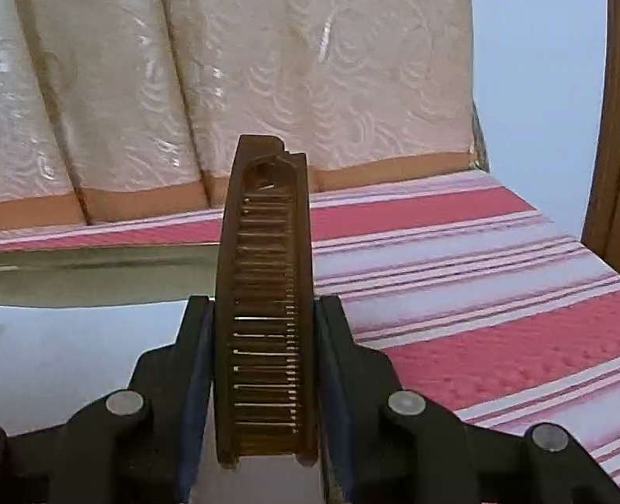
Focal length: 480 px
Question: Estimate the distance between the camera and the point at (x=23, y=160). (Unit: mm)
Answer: 349 mm.

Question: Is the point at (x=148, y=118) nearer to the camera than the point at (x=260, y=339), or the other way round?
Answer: The point at (x=260, y=339).

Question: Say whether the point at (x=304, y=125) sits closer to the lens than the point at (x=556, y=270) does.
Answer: No.

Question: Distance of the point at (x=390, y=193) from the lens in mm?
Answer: 430 mm.

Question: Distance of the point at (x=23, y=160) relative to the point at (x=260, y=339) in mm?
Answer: 342 mm.

